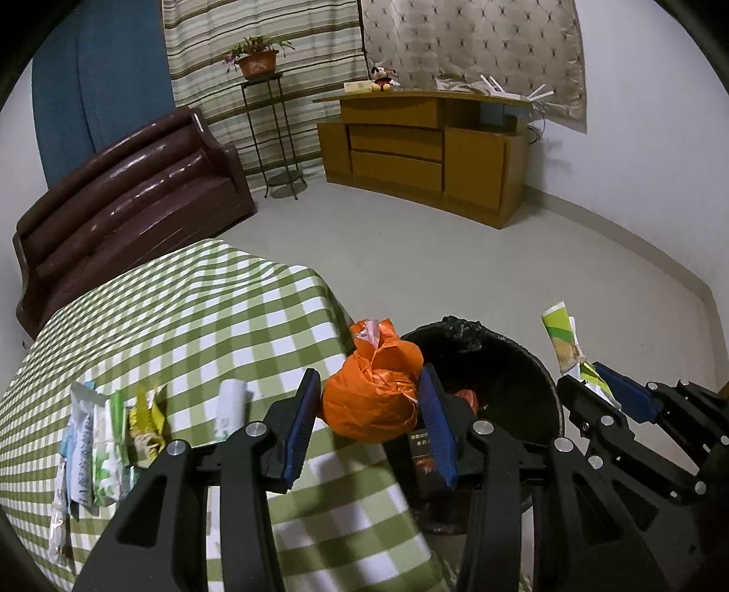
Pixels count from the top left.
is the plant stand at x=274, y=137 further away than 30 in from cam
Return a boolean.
True
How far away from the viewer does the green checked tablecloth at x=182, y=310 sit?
About 9.0 in
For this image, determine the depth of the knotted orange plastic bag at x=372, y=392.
About 3.8 in
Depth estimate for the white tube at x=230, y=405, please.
About 5.3 in
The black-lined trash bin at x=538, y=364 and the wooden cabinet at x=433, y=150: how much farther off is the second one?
About 39.6 in
